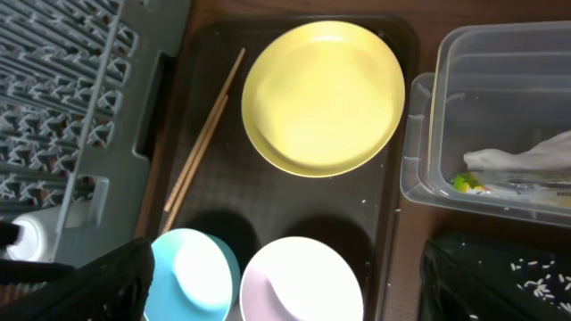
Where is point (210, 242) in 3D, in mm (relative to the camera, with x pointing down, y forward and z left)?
(90, 313, 79)

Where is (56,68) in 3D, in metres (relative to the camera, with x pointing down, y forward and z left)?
(-0.147, 0.461, 0.364)

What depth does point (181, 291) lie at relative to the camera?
14.08 inches

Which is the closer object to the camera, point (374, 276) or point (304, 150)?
point (374, 276)

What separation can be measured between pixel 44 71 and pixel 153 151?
0.245m

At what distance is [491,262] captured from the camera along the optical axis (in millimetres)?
271

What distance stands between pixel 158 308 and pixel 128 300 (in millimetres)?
294

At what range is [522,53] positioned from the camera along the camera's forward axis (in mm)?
238

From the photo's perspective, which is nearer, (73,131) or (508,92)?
(508,92)

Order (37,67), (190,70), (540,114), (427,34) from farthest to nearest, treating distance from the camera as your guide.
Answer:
(37,67) > (190,70) > (427,34) > (540,114)

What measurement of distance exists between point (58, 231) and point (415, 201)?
0.381 metres

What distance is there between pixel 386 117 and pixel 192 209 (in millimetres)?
263

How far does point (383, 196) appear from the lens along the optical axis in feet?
1.013

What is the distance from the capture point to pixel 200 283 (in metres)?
0.353

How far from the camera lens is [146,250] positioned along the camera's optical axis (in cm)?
9.6

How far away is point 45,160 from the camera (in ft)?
1.475

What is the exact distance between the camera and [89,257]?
34.3 cm

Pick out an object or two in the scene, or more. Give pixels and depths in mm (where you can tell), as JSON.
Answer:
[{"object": "napkin", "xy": [526, 160], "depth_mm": 254}, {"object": "yellow plate", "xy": [322, 96], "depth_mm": 346}, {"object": "chopsticks", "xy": [204, 142], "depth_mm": 381}, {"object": "clear tub", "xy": [500, 116]}, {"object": "green wrapper", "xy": [468, 182], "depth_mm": 249}]
